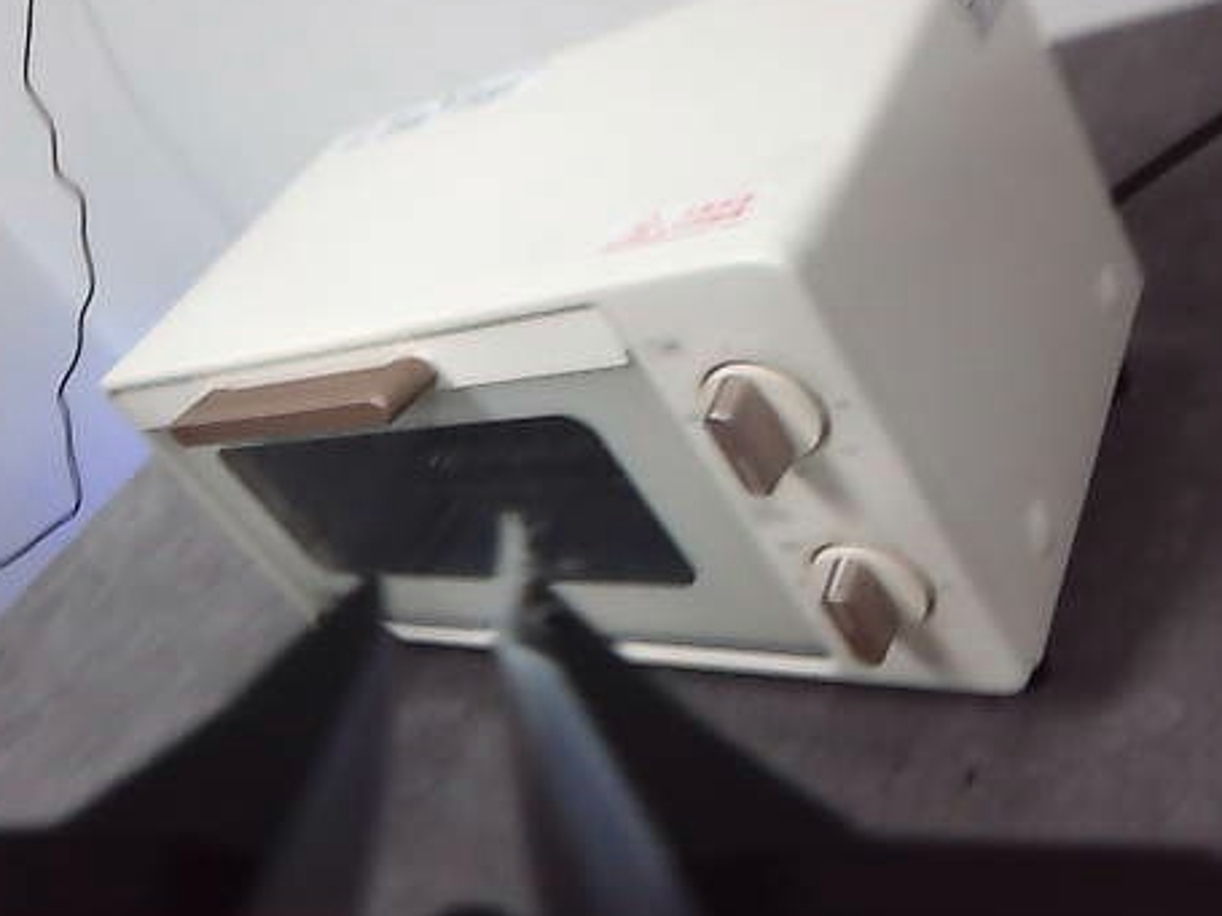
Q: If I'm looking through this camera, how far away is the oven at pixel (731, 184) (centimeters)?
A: about 34.1 cm
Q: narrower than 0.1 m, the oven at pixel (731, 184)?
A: nope
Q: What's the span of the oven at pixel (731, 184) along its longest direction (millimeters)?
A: about 396 mm
